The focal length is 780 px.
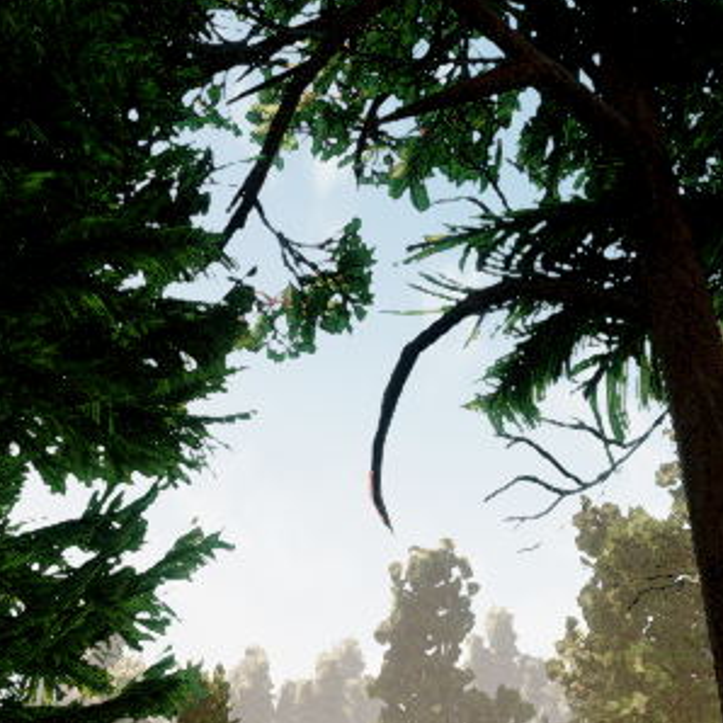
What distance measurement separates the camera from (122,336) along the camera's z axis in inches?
196

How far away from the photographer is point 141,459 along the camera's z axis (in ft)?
20.0

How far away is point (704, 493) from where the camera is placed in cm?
501

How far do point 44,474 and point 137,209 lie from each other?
7.53 feet

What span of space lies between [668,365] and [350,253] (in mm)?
2996

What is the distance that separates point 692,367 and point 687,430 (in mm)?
490

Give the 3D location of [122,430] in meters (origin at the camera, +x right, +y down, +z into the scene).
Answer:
(-1.38, 0.47, 4.96)

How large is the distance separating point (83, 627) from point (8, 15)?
372cm

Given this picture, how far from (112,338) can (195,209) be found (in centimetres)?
288

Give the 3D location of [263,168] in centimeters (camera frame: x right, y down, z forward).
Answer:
(-69, -141, 654)

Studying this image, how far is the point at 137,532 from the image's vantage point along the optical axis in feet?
19.1

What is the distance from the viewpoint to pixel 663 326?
230 inches

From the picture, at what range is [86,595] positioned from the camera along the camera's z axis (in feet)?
18.3

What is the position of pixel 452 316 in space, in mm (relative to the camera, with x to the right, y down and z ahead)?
(819, -340, 6802)

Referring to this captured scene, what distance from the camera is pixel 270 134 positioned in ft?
21.5

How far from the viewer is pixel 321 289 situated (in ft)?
25.1

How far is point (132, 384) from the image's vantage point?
5.73 m
